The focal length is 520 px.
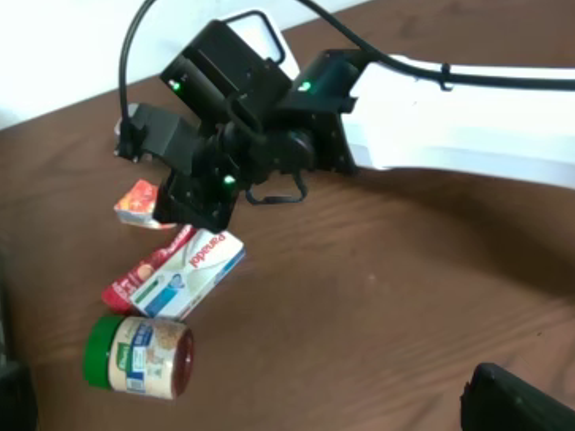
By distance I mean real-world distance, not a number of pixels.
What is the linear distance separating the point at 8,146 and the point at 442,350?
0.58 m

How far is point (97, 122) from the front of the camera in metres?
0.67

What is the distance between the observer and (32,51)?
24.08 inches

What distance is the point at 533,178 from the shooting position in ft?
0.99

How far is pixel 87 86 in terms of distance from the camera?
0.69 m

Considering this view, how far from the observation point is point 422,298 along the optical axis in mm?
536

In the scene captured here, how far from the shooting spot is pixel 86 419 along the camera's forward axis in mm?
474

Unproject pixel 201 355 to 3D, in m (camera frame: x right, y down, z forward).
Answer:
(-0.086, 0.139, 0.506)

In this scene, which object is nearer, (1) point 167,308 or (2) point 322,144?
(2) point 322,144

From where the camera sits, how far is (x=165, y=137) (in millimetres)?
464

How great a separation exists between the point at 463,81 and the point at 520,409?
0.26m

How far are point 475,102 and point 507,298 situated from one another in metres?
0.30

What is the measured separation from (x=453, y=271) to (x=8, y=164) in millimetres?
557

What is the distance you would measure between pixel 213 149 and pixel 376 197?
233mm

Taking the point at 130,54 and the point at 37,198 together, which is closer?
the point at 37,198

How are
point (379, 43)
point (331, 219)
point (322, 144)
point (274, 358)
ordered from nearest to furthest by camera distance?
point (322, 144) < point (274, 358) < point (331, 219) < point (379, 43)

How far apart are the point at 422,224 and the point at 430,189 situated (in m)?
0.05

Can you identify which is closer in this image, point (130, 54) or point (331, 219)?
point (331, 219)

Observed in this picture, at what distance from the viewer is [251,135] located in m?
0.38

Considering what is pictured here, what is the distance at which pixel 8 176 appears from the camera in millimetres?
629

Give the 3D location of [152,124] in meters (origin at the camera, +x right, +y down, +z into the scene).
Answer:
(-0.124, -0.084, 0.462)

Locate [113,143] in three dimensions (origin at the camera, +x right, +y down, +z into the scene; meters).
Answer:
(-0.229, -0.094, 0.655)

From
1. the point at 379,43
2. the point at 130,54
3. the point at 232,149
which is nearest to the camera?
the point at 232,149
